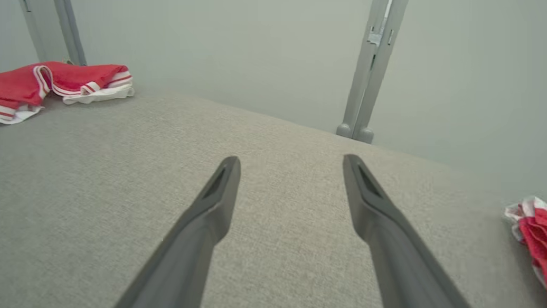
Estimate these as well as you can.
[request] Estimate the distance between the camera and point (x=329, y=96). (Unit: centimeters)
[reply] 66.2 centimetres
[request] I'd like the distance from the camera to point (x=269, y=154). (Unit: centimeters)
[reply] 32.1 centimetres
[request] please estimate depth for point (x=173, y=133)
(Unit: centimeters)
[reply] 34.2 centimetres
[request] Estimate depth: point (x=252, y=211). (Unit: centimeters)
[reply] 24.1 centimetres
[request] Give me the range from the camera to point (x=489, y=116). (Unit: centimeters)
[reply] 56.6 centimetres
